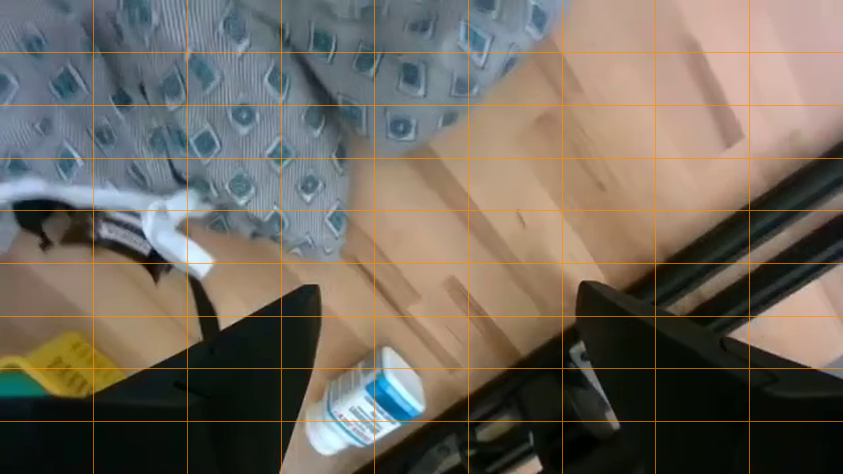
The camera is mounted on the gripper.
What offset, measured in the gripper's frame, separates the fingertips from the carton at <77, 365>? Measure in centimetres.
24.3 cm left; 12.6 cm down; 14.1 cm forward.

